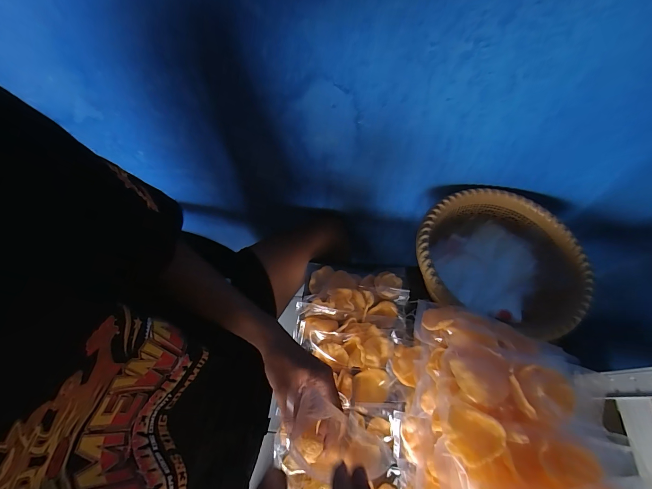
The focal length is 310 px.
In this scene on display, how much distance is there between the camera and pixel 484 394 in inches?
13.04

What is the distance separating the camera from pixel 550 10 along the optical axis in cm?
30.9

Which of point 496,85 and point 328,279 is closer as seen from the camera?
point 496,85

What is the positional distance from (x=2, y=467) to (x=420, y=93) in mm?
507

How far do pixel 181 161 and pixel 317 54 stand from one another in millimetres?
344

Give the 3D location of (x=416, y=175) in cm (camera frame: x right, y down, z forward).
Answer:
(16.6, -12.6, 56.1)

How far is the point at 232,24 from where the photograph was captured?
340 millimetres

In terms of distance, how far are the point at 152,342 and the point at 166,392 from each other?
80 mm

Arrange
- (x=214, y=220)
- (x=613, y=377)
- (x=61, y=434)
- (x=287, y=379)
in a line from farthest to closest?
(x=214, y=220), (x=613, y=377), (x=287, y=379), (x=61, y=434)

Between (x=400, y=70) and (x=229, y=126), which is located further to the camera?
(x=229, y=126)

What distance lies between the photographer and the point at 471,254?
59.0cm

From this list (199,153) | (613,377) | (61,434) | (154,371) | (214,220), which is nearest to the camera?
(61,434)

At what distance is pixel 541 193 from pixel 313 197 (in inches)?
16.87

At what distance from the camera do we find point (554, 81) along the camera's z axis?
37.2 centimetres

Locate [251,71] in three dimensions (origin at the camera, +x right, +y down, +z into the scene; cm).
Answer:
(-9.3, -21.7, 38.4)

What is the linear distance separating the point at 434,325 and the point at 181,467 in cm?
33.3

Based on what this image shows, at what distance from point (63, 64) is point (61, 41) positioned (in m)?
0.041

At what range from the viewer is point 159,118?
485 millimetres

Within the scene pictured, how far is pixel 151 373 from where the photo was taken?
0.284 meters

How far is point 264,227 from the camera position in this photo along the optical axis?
736 millimetres

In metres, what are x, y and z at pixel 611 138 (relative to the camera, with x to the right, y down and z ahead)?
(0.415, -0.155, 0.444)

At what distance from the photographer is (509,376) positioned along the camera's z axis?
0.341m
